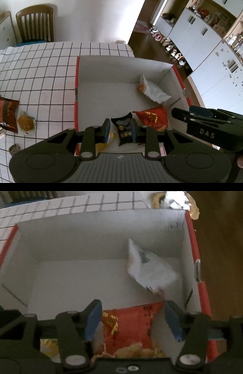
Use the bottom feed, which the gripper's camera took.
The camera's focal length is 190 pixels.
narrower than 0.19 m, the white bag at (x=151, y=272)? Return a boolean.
true
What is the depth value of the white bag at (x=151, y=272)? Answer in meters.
0.281 m
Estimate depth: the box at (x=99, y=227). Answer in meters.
0.288 m
